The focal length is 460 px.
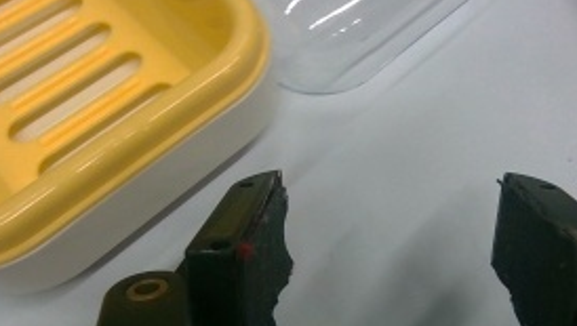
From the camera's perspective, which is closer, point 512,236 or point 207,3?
point 512,236

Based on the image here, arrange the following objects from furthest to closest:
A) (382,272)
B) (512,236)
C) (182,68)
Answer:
(182,68)
(382,272)
(512,236)

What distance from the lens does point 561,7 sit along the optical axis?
0.512 feet

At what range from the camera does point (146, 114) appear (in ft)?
0.35

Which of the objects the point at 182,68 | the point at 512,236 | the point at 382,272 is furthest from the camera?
the point at 182,68

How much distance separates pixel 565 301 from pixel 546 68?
103mm

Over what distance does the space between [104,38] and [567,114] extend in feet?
0.49

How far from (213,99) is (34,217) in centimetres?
4.4

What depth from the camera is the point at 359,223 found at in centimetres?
12.6

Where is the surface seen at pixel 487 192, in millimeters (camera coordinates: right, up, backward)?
(57, -8, -125)

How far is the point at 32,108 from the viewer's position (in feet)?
0.48

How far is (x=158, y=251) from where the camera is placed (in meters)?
0.13

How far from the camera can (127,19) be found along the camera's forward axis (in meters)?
0.16

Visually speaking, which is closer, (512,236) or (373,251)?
(512,236)

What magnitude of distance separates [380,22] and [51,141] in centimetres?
11.0

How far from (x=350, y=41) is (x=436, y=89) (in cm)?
3.4

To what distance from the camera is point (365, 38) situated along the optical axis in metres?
0.16

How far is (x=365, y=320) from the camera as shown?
0.370 ft

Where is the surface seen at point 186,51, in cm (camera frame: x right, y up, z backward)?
(-3.0, 3.3, -14.5)

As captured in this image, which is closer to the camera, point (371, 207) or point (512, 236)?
point (512, 236)

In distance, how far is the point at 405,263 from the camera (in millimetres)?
118

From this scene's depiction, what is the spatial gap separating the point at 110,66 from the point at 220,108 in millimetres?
57

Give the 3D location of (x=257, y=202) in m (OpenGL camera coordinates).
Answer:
(-0.005, -0.008, -0.088)
